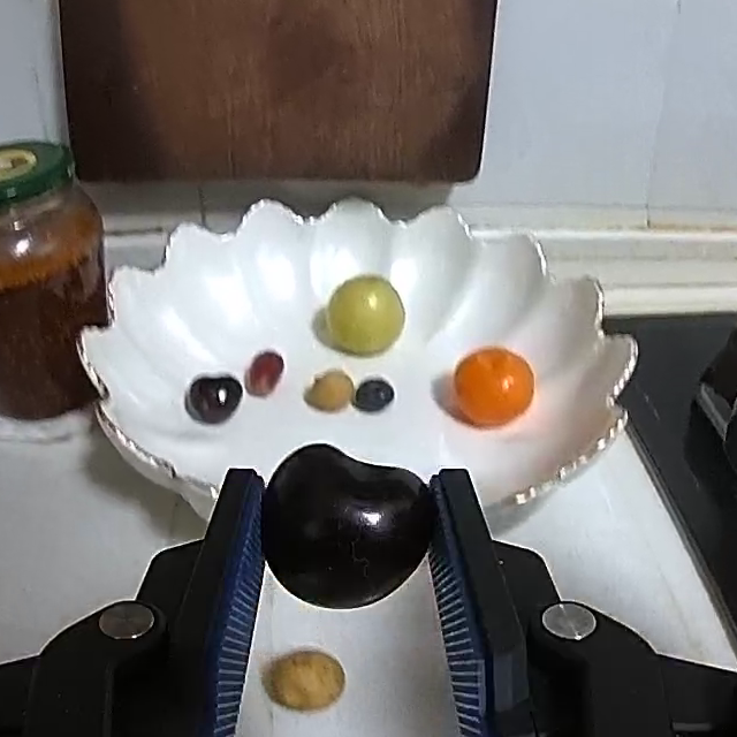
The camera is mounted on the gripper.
dist the tan fruit @ (303, 681) to the red grape @ (266, 372) (centimeters)	19.4
dist the dark plum @ (347, 540) to the white scalloped bowl @ (169, 297) (centimeters)	32.6
dist the cherry @ (213, 400) to the tan berry @ (328, 390) (centimeters)	6.3
dist the green fruit @ (365, 312) to the jar @ (20, 290) (centimeters)	19.8
the white scalloped bowl/the jar closer to camera	jar
the dark plum z-depth (centimeters)	10.8
the green fruit @ (365, 312) width (real) (centimeters)	4.9
